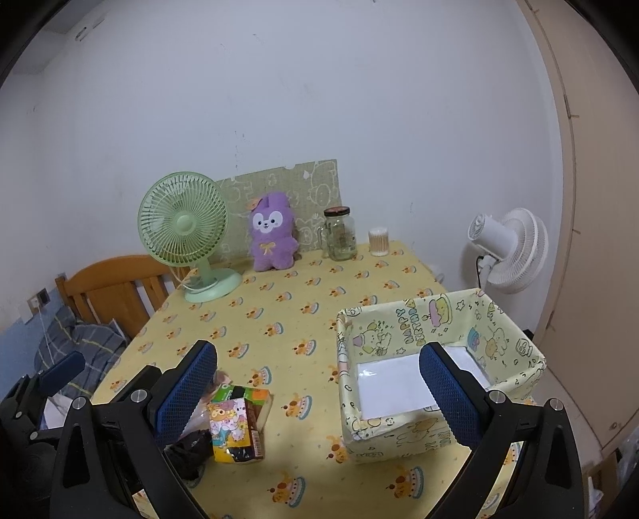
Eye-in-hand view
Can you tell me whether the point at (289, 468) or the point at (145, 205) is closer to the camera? the point at (289, 468)
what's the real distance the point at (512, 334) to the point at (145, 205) roughly 64.1 cm
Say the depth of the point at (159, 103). roughly 54.4 cm
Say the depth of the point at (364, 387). roughly 27.6 cm
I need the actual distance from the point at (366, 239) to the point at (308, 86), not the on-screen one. roughly 51.4 cm
